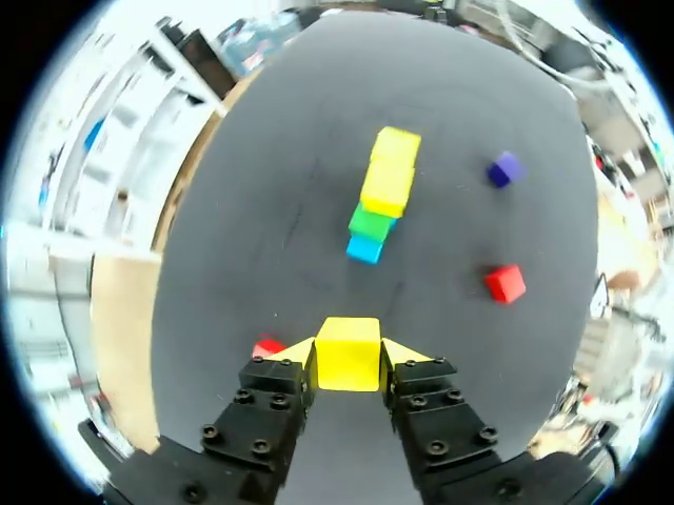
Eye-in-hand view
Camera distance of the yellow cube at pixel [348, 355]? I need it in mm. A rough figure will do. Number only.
98
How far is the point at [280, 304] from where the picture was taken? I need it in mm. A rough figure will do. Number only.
236
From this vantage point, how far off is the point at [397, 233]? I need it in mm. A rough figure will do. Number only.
229
